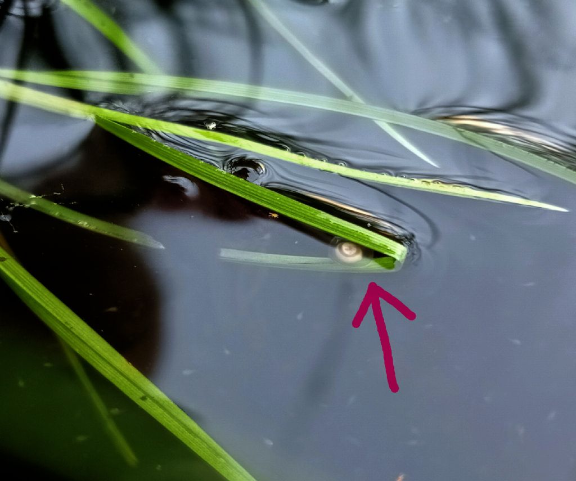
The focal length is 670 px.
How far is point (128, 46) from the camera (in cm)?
10.7
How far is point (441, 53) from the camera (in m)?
0.111
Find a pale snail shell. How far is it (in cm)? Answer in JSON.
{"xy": [349, 251], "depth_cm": 10.1}
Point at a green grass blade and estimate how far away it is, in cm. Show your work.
Position in the image: (257, 194)
Edges: (96, 120), (405, 256)
Span in pixels = √((405 − 96)² + (256 − 120)²) = 338 px
Physical span ≈ 4.7 cm
Depth = focal length × physical span / span in pixels = 670 × 4.7 / 338 = 9.3 cm
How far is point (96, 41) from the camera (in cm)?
10.8
